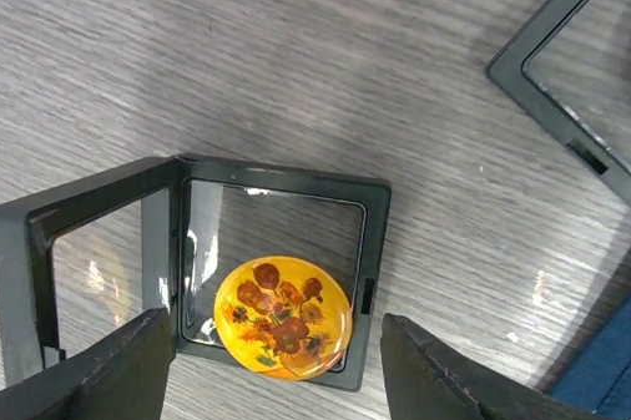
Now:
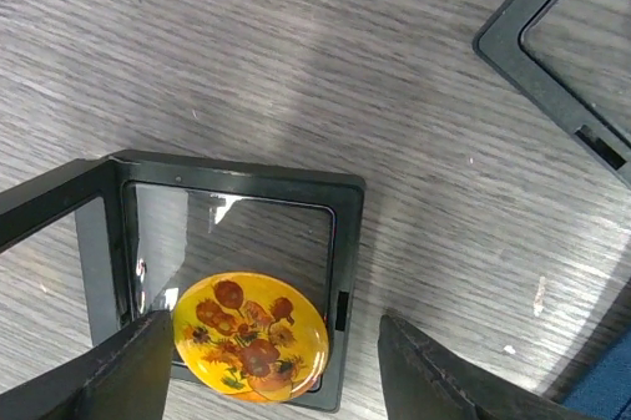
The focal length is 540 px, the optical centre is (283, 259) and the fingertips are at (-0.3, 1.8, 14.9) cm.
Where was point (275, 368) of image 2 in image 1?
[304, 345]
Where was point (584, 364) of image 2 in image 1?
[576, 350]
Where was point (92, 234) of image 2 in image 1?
[154, 225]
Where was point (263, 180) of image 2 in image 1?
[307, 179]
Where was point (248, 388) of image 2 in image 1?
[280, 365]
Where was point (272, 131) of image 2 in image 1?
[314, 140]
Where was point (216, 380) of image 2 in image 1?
[250, 358]
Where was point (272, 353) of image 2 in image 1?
[302, 330]
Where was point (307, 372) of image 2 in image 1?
[332, 347]
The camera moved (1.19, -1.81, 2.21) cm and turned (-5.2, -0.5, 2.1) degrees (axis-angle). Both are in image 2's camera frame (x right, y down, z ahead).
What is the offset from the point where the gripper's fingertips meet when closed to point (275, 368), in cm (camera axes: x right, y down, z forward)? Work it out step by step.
Same point in image 1: (304, 345)
Lens distortion: small
Without the rotation = (304, 345) rotated by (5.2, 0.5, -2.1) degrees = (311, 294)
Shift in y = 294 - 368 = -74 px
Pixels from centre = 294 - 259 = 35 px
Depth = (focal length × move down - pixels from centre × move ahead) / shift = (540 × (-1.81) - 35 × 2.21) / (-74) = (-977.4 - 77.35) / (-74) = -1054.75 / (-74) = 14.3 cm
Right of the camera = (x - centre x) × depth / focal length = (275 - 283) × 14.3 / 540 = -0.2 cm
Down from the camera = (y - centre y) × depth / focal length = (368 - 259) × 14.3 / 540 = 2.9 cm
From the fingertips = (right, down, depth) - fingertips = (-0.2, 2.9, 14.3) - (-0.3, 1.8, 14.9) = (0.1, 1.1, -0.6) cm
Would the fingertips close on that exact spot? yes
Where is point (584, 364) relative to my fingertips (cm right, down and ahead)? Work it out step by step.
Same point in image 1: (576, 350)
Lens distortion: small
Without the rotation = (576, 350) rotated by (5.2, 0.5, -2.1) degrees = (581, 290)
Shift in y = 290 - 364 = -74 px
Pixels from centre = 290 - 259 = 31 px
Depth = (focal length × move down - pixels from centre × move ahead) / shift = (540 × (-1.81) - 31 × 2.21) / (-74) = (-977.4 - 68.51) / (-74) = -1045.91 / (-74) = 14.1 cm
Right of the camera = (x - centre x) × depth / focal length = (584 - 283) × 14.1 / 540 = 7.9 cm
Down from the camera = (y - centre y) × depth / focal length = (364 - 259) × 14.1 / 540 = 2.7 cm
From the fingertips = (right, down, depth) - fingertips = (7.9, 2.7, 14.1) - (-0.3, 1.8, 14.9) = (8.2, 0.9, -0.8) cm
Would the fingertips close on that exact spot? no
